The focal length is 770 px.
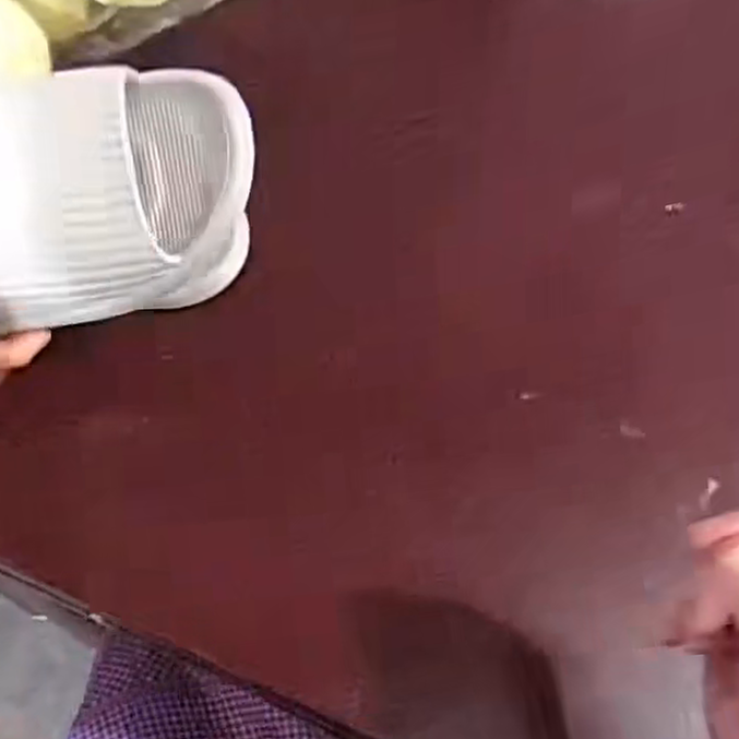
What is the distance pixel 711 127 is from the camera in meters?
0.688

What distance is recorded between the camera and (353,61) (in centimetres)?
67.8

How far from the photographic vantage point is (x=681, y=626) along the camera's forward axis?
0.327 m

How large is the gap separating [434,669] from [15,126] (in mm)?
486

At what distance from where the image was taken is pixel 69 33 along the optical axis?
1.625 ft

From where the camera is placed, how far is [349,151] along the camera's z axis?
67.1 centimetres

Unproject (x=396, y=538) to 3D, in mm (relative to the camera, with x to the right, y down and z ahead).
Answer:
(18, 147, 637)

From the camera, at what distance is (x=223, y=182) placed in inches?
15.93

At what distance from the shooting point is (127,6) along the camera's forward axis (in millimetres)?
517

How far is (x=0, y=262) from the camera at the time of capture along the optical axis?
0.374 metres

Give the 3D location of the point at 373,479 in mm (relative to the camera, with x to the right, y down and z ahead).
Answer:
(-2, 98, 646)

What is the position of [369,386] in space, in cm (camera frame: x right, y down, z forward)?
(-0.6, 2.1, 65.2)

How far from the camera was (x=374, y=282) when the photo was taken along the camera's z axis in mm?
656
